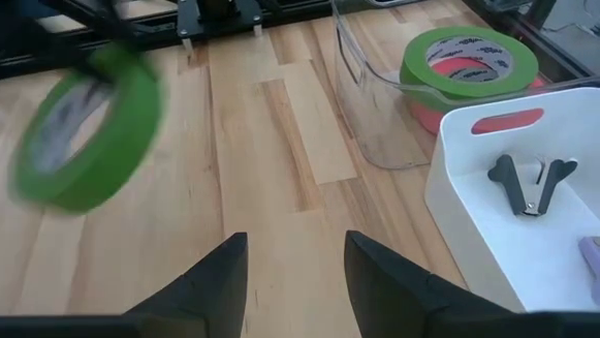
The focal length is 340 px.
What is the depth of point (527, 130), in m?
0.274
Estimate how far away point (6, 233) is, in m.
0.330
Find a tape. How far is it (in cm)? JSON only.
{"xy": [70, 182], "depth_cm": 18.3}
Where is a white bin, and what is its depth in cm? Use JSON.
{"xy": [525, 269], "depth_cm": 25.3}
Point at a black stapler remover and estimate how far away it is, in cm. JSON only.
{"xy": [530, 190], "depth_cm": 27.5}
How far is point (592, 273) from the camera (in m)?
0.246
